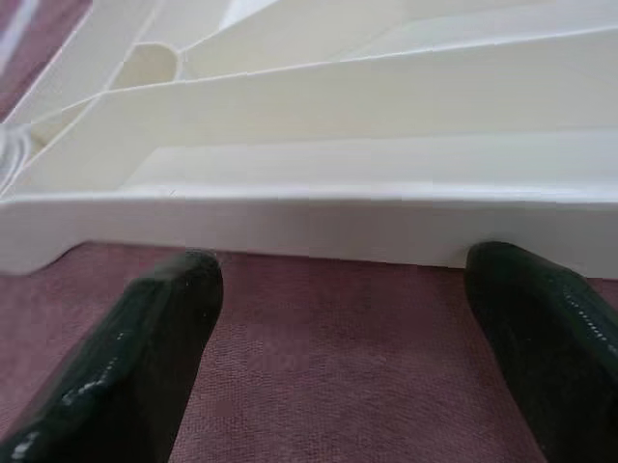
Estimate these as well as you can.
> How far back from the lens is the point at 29,288? (Unit: inches)
Approximately 6.6 inches.
> Tell which is farther away: the point at 27,109 or the point at 372,253.
The point at 27,109 is more distant.
> Of the two, the point at 136,296 and the point at 218,421, which is closest to the camera?
Looks like the point at 136,296.
> What's the camera's distance to the point at 278,360? (Unit: inches)
That's 4.5 inches.
> Give me the range from the camera to the point at 398,402. (Unit: inches)
3.9 inches or so.
> Give me the direct distance from the point at 398,402 to the point at 218,421. (Unit: inches)
2.0 inches or so.
> What distance separates the point at 29,288 from the point at 278,360? (Unit: inches)
Approximately 4.8 inches.
